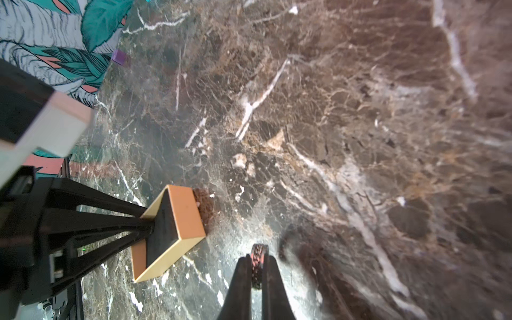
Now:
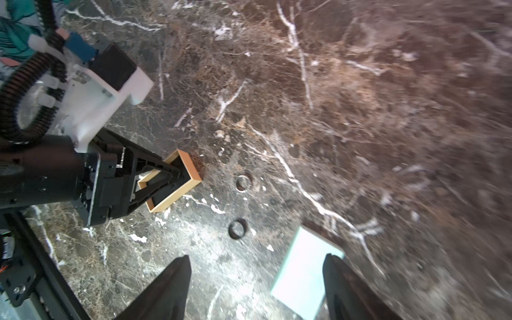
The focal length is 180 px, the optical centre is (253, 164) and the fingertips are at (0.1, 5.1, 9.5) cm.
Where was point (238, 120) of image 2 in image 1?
[271, 136]
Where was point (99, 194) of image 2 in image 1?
out of view
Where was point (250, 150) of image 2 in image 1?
[291, 199]
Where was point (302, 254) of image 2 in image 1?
out of view
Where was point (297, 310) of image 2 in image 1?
out of view
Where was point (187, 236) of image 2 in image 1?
out of view
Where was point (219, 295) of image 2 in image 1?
out of view
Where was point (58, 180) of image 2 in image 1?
out of view
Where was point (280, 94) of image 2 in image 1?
[366, 71]
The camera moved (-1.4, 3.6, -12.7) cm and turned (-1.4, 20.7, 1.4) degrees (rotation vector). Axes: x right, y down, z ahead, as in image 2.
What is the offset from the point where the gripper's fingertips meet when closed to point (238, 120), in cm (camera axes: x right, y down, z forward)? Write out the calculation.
In image 1: (271, 136)
Lens distortion: small
Corrected for the turn = (271, 136) rotated by (1.4, -20.7, -1.4) degrees = (204, 131)
Shift in x = 204 - 238 = -34 px
Pixels from centre = 204 - 253 = -49 px
Depth = (focal length × move right - pixels from centre × move ahead) / shift = (180 × (-1.4) - (-49) × (-12.7)) / (-34) = (-252 - 622.3) / (-34) = -874.3 / (-34) = 25.7 cm
Right of the camera ≈ -2.1 cm
Down from the camera ≈ -5.9 cm
From the fingertips = (right, down, depth) - fingertips = (-2.1, -5.9, 25.7) - (0.1, 5.1, 9.5) = (-2.2, -11.0, 16.2) cm
Would the fingertips close on that exact spot? no
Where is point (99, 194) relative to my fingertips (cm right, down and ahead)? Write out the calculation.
In image 1: out of view, so can't triangulate
Depth ≈ 15.3 cm
Right of the camera ≈ -13.1 cm
Down from the camera ≈ 2.4 cm
From the fingertips = (right, down, depth) - fingertips = (-13.1, 2.4, 15.3) - (0.1, 5.1, 9.5) = (-13.2, -2.7, 5.8) cm
Would the fingertips close on that exact spot? no
